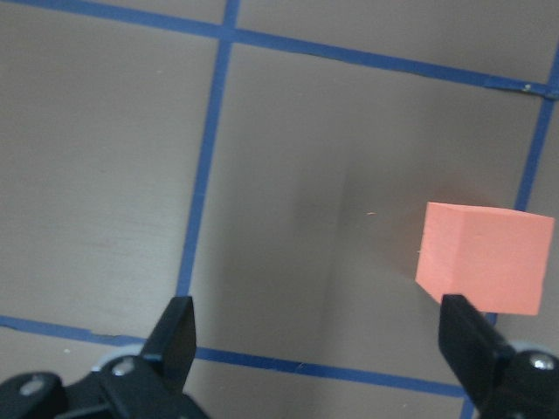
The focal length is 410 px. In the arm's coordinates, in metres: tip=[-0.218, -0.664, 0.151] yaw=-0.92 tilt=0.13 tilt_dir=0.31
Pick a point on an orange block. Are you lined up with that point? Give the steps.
Orange block: pixel (484, 257)
Spot straight below the gripper: (297, 243)
Error right in the picture ≈ 0.113 m
Error up in the picture ≈ -0.002 m
Picture right, in the arm's axes = (cos(yaw), sin(yaw)) = (cos(-0.92), sin(-0.92)) = (0.606, -0.796)
Picture up, in the arm's axes = (-sin(yaw), cos(yaw)) = (0.796, 0.606)
Move = error right × picture right + error up × picture up = 0.113 × (0.606, -0.796) + (-0.002) × (0.796, 0.606) = (0.067, -0.091) m
Target = tip + move = (-0.218, -0.664) + (0.067, -0.091) = (-0.151, -0.755) m
Length of the move = √(0.067² + (-0.091)²) = 0.113 m
Lined up (within 0.02 m)? 0.113 ≥ 0.02, so no
